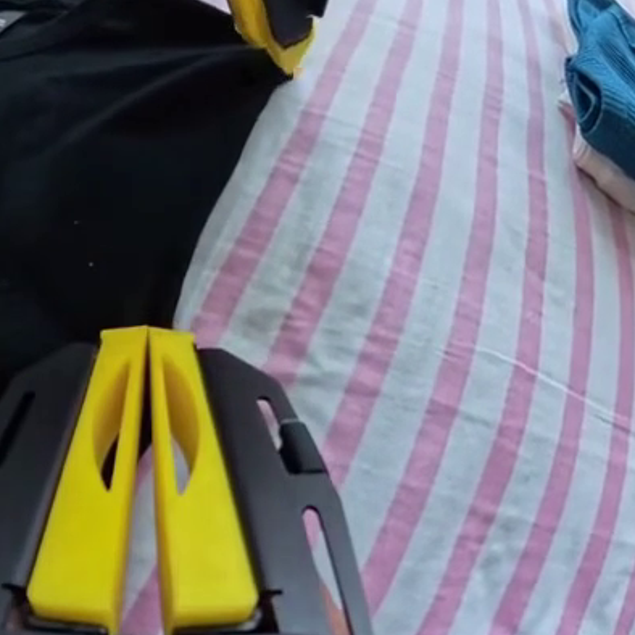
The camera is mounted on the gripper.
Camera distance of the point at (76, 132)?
It's 26.8 cm away.
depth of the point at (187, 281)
25.0 cm or so.
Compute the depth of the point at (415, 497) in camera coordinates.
23.2 cm from the camera.
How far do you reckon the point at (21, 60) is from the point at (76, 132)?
It's about 12.4 cm.
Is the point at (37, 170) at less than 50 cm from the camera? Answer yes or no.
Yes
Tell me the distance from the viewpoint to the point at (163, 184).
I'd estimate 26.6 cm.
